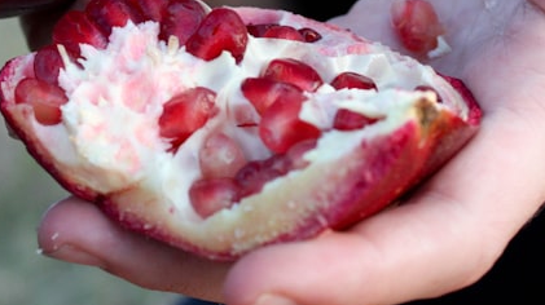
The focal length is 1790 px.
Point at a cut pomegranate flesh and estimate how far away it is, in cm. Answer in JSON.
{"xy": [229, 120], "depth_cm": 30.7}
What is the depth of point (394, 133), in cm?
27.7
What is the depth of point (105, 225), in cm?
28.8
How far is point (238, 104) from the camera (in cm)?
30.6
